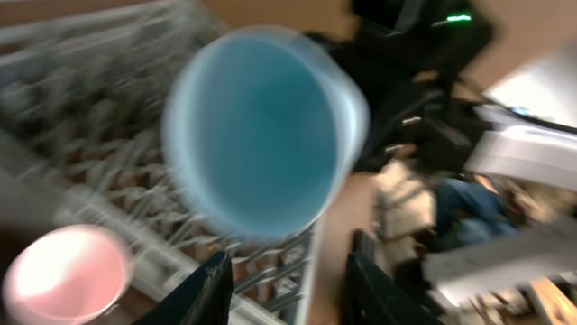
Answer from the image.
- Left or right of the gripper: the pink cup? Format: JSON
- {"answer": "left"}
- In the wrist camera image, does the gripper need to move up or down to point straight at the pink cup? Format: JSON
- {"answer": "down"}
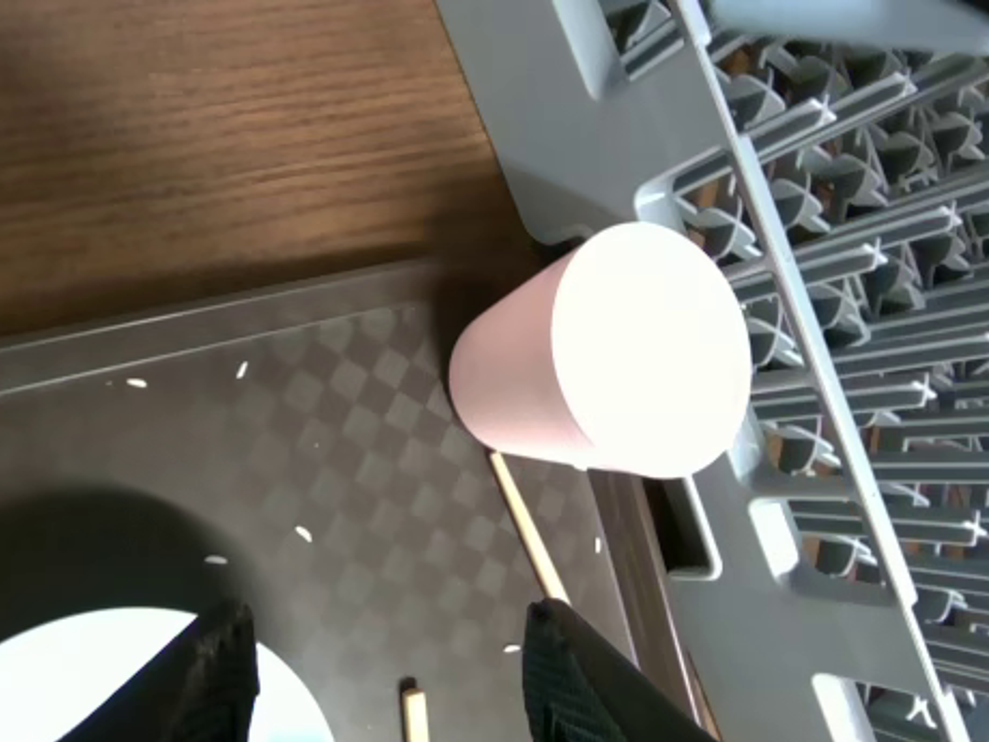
- Left or right of the gripper: the pink cup? Format: JSON
- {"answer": "right"}
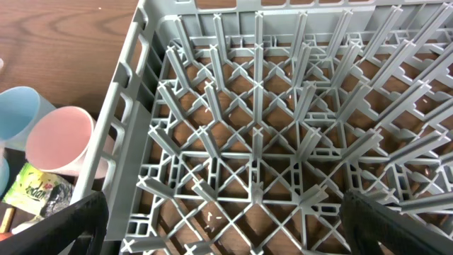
- Left or right of the gripper: the light-blue cup near (x=24, y=105)? Format: JSON
- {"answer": "left"}
